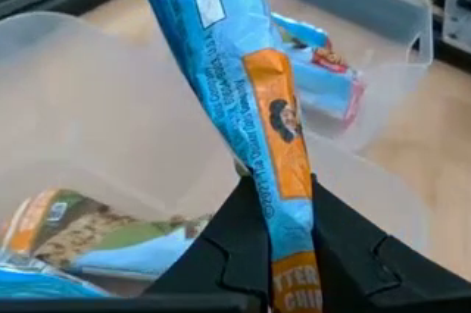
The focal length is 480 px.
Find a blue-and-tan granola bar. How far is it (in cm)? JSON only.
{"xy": [217, 44], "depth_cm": 9.8}
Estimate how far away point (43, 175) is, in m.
0.253
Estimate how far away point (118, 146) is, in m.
0.285
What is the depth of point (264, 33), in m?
0.099
